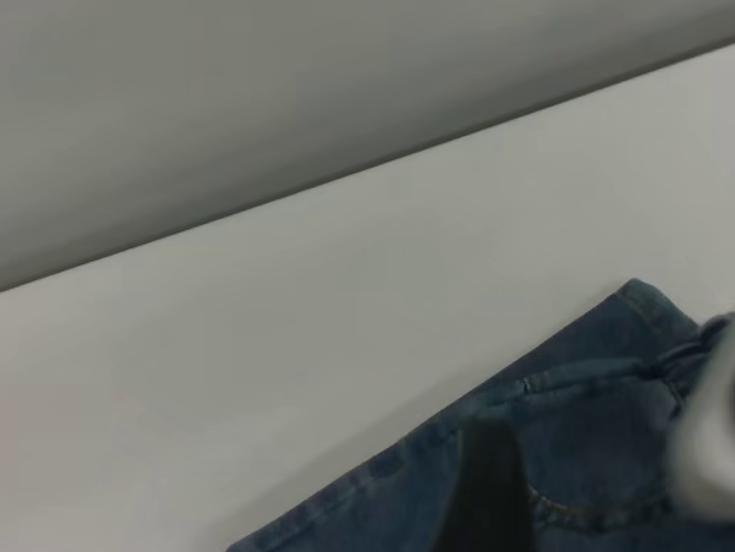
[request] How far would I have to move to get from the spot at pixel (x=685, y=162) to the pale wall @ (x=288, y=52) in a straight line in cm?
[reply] ~21.7 cm
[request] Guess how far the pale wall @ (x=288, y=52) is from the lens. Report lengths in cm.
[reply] ~47.3 cm
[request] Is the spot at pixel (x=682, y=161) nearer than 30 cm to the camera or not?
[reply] No
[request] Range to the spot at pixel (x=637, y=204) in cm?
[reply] ~45.4 cm
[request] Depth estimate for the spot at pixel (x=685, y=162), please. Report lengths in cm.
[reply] ~46.2 cm
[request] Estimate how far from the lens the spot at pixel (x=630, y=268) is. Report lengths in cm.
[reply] ~43.7 cm
